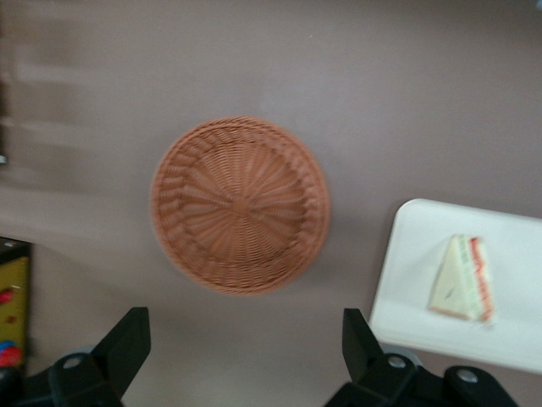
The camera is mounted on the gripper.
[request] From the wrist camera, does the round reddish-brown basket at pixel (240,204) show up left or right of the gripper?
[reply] left
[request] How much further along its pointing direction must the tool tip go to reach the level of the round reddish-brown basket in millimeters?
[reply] 410 mm
